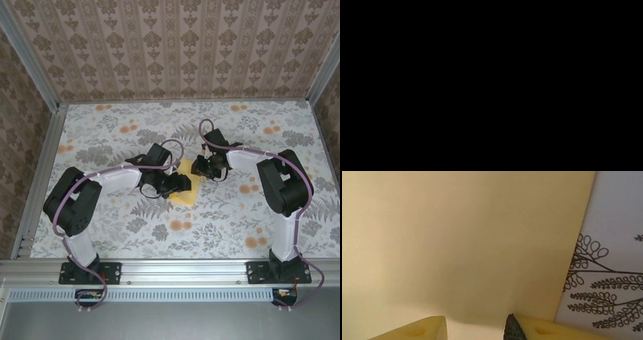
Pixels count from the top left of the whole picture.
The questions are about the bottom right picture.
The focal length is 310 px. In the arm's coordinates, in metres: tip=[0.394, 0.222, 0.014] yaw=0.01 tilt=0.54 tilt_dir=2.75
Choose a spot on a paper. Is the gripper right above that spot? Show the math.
Paper: at (429, 219)
Where the gripper would land: (485, 325)
Error right in the image ≈ -0.018 m
Error up in the image ≈ 0.032 m
Image right, in the arm's axes = (cos(yaw), sin(yaw)) = (cos(0.01), sin(0.01)) = (1.000, 0.010)
Image up, in the arm's axes = (-sin(yaw), cos(yaw)) = (-0.010, 1.000)
Move = error right × image right + error up × image up = -0.018 × (1.000, 0.010) + 0.032 × (-0.010, 1.000) = (-0.018, 0.032) m
Target = tip + move = (0.394, 0.222) + (-0.018, 0.032) = (0.376, 0.254) m
Distance to move = √((-0.018)² + 0.032²) = 0.037 m
Lined up (within 0.02 m)? 0.037 ≥ 0.02, so no
